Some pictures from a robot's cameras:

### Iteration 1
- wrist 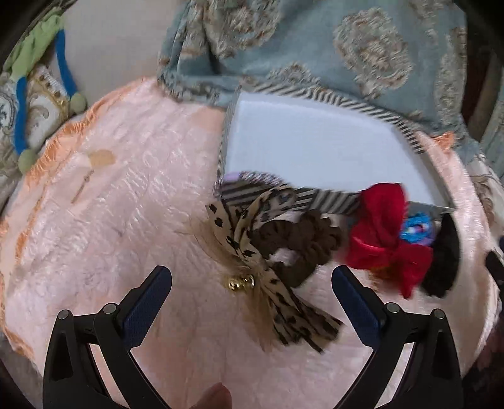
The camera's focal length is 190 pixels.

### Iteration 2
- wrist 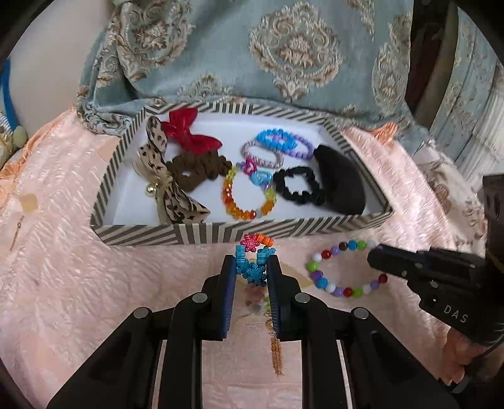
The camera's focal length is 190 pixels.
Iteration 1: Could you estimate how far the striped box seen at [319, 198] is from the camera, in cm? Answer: 15.8 centimetres
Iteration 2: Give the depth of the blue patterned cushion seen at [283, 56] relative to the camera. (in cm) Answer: 30.1 centimetres
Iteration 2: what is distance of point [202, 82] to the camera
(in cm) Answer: 30.5 centimetres
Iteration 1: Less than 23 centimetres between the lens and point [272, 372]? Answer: yes
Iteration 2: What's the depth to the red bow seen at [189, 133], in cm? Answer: 23.7 centimetres
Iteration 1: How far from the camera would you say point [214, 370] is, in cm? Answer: 9.6 centimetres
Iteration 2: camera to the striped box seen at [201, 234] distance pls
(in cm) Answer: 15.4 centimetres
